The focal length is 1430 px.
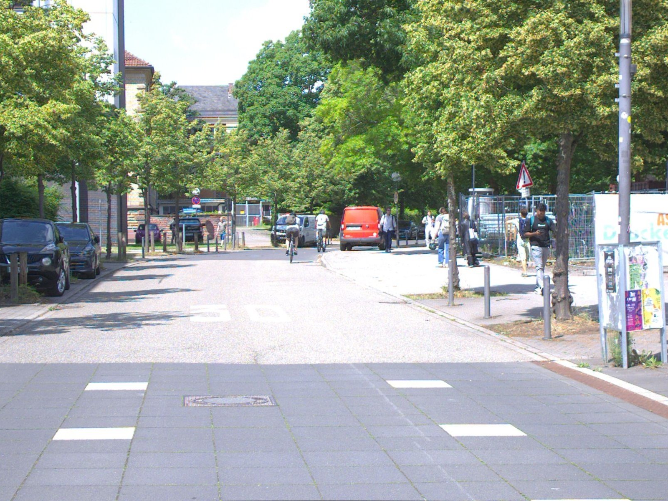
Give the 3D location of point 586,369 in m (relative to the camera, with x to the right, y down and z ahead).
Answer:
(2.65, 1.24, 15.06)

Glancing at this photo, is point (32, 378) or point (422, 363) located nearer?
point (32, 378)

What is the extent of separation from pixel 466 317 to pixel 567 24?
20.7 ft

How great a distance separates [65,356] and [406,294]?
1356cm

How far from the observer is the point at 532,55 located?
18098 mm

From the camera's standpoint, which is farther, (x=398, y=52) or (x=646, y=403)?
(x=398, y=52)

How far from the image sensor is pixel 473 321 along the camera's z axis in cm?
2156

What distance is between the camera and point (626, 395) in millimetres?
12857

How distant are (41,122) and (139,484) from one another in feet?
57.7

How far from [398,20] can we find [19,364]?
32.0 meters

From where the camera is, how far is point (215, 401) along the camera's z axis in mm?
12379

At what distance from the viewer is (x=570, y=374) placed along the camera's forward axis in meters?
14.7

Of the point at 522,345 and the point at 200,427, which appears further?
the point at 522,345

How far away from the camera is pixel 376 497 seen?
807 centimetres

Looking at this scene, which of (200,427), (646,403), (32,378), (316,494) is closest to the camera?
(316,494)

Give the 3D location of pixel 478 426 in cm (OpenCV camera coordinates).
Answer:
(111, 134, 1100)

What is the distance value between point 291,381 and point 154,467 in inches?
189

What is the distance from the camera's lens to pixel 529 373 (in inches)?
581

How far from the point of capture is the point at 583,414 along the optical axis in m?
11.7

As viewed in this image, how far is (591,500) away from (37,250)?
20.5 metres

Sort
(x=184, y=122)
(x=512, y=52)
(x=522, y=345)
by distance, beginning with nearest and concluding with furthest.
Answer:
1. (x=522, y=345)
2. (x=512, y=52)
3. (x=184, y=122)

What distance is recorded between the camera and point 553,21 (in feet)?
57.2

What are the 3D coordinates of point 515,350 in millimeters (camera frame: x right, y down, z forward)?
(2183, 1189, 17218)
